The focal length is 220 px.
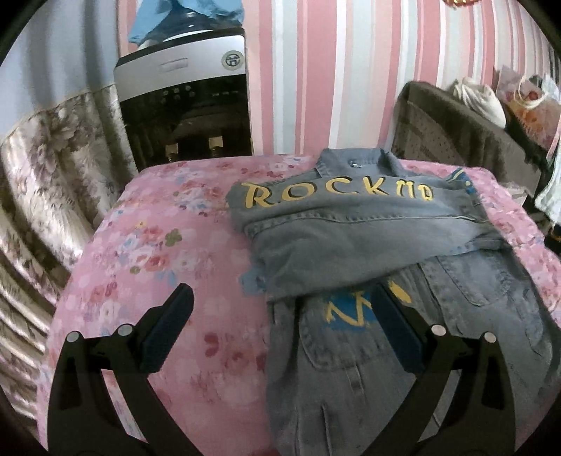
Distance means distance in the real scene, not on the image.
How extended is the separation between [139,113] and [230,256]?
19.03 inches

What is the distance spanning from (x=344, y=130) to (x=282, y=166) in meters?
0.603

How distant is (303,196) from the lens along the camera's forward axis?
0.849 ft

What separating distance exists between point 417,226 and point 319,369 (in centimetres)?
20.5

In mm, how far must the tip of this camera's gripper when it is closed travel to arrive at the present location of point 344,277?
79

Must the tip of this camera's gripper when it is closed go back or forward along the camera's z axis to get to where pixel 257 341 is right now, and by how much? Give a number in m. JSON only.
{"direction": "forward", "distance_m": 0.041}

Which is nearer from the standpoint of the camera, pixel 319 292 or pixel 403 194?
pixel 319 292

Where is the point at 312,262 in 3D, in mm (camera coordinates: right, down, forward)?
(29, 35, 193)

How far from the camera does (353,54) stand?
2.014 ft

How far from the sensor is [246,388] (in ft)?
0.454

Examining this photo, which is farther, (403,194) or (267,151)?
(267,151)

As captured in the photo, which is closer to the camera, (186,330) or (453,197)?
(186,330)

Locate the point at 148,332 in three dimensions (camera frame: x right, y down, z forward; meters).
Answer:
(-0.050, 0.041, 0.064)

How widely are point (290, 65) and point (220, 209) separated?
678 millimetres

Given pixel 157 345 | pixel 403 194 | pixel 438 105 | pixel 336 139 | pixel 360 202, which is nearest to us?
pixel 157 345

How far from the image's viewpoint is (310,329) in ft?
0.506

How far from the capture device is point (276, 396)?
0.124 metres

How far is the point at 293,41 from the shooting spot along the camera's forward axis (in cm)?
58.1

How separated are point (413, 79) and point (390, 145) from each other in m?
0.359

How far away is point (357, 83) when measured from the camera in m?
0.702

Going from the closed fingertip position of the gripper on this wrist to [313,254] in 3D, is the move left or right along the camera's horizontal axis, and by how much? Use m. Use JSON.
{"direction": "right", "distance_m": 0.031}

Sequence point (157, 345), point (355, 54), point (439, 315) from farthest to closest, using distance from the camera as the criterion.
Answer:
1. point (355, 54)
2. point (439, 315)
3. point (157, 345)

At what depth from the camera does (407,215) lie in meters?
0.244

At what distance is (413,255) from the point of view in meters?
0.203

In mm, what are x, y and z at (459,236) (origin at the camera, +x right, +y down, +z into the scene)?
(239, 15, 217)

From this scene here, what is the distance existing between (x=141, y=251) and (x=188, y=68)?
42.1 centimetres

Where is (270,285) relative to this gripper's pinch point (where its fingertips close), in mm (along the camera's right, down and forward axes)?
(-9, 20, 62)
